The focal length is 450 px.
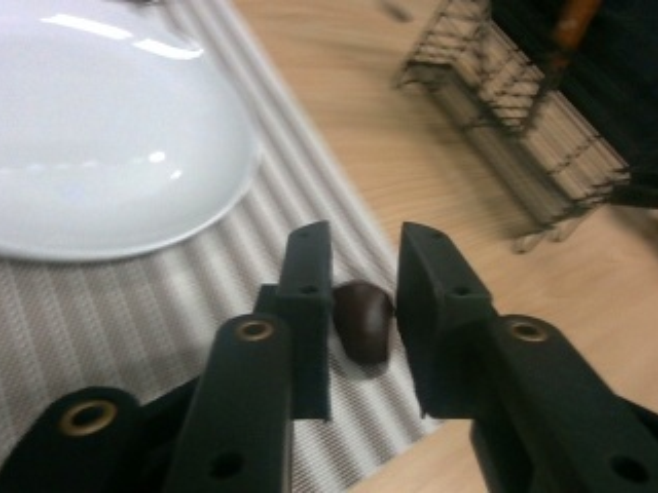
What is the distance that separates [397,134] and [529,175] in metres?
0.160

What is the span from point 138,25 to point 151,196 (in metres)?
0.133

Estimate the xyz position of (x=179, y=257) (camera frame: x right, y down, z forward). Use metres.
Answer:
(-0.077, 0.006, 0.229)

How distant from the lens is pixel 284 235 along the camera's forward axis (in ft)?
0.884

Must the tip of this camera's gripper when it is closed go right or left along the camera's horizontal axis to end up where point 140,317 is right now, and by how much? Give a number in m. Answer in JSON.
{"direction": "left", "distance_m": 0.094}

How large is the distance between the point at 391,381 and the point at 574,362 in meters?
0.189

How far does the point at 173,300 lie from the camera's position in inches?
8.43

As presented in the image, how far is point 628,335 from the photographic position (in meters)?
0.375

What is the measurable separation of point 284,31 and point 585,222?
1.161 ft

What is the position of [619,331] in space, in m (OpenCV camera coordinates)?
(0.243, 0.071, 0.374)

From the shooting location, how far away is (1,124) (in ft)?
0.732

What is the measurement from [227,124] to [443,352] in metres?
0.243

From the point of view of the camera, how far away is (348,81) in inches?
16.18

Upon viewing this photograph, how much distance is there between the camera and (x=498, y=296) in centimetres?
32.9

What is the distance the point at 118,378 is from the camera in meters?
0.184

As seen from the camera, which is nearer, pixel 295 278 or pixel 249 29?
pixel 295 278

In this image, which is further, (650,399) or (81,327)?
(650,399)

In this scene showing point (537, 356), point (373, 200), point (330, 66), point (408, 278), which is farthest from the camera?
point (330, 66)

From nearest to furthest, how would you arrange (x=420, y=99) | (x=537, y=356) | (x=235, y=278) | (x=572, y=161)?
1. (x=537, y=356)
2. (x=235, y=278)
3. (x=420, y=99)
4. (x=572, y=161)

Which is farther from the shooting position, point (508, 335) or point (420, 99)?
point (420, 99)

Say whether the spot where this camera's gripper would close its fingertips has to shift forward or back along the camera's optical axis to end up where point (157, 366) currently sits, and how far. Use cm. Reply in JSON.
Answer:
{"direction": "forward", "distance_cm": 8.0}

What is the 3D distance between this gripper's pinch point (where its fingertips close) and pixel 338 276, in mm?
157

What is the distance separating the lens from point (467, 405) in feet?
0.269

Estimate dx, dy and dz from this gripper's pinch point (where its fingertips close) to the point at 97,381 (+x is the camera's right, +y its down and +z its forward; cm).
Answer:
(-10.2, 4.7, 6.6)

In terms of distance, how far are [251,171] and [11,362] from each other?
0.487 feet

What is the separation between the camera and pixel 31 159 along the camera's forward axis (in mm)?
220

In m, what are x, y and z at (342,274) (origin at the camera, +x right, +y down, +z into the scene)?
(0.008, 0.017, 0.273)
